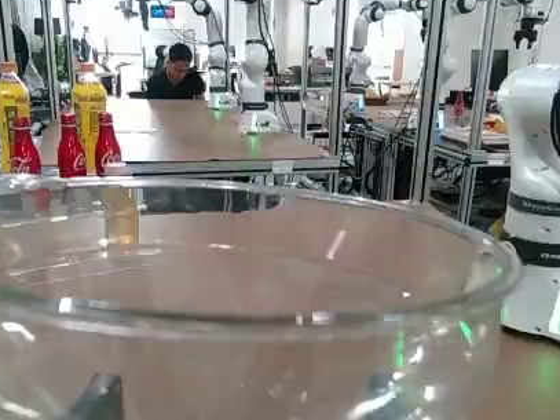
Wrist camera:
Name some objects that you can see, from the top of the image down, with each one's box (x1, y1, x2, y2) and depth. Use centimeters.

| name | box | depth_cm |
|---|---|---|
| yellow bottle | [72, 62, 107, 175] | 104.8 |
| red bottle | [58, 112, 87, 178] | 102.4 |
| red bottle | [95, 113, 121, 175] | 105.2 |
| red bottle | [11, 117, 41, 174] | 100.8 |

